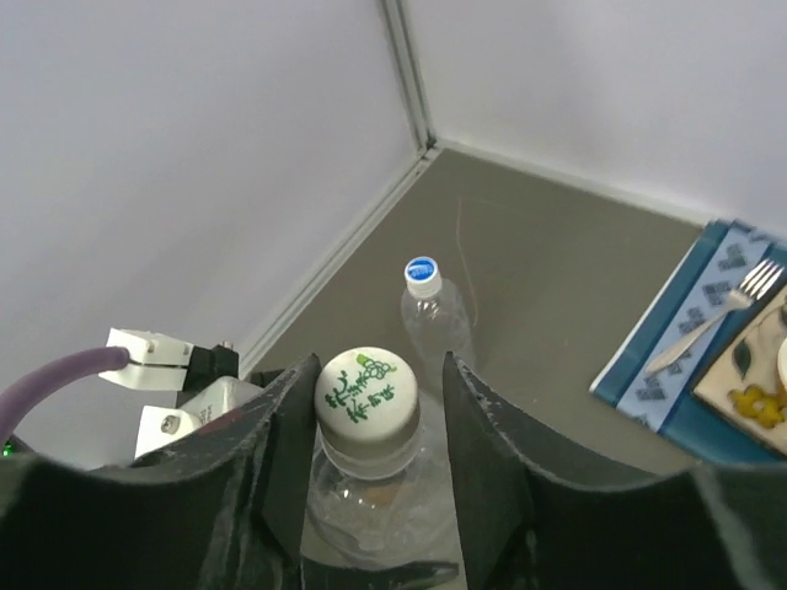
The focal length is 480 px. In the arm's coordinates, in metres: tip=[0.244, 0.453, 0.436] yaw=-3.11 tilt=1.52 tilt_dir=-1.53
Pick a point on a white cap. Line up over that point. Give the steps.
White cap: pixel (367, 408)
Spot straight below the gripper: (381, 364)
Gap right in the image ~ 0.000 m
Gap up in the image ~ -0.021 m
Image right, in the arm's axes = (cos(yaw), sin(yaw)) = (cos(-3.11), sin(-3.11)) = (-1.000, -0.032)
Image up, in the arm's axes = (-sin(yaw), cos(yaw)) = (0.032, -1.000)
Move = gap right * image right + gap up * image up = 0.000 * (-1.000, -0.032) + (-0.021) * (0.032, -1.000) = (-0.001, 0.021) m
New position = tip + move = (0.244, 0.453) + (-0.001, 0.021) = (0.243, 0.474) m
Distance to move = sqrt((-0.001)**2 + 0.021**2) = 0.021 m
Lined up to begin with (within 0.02 m)? 0.021 >= 0.02, so no
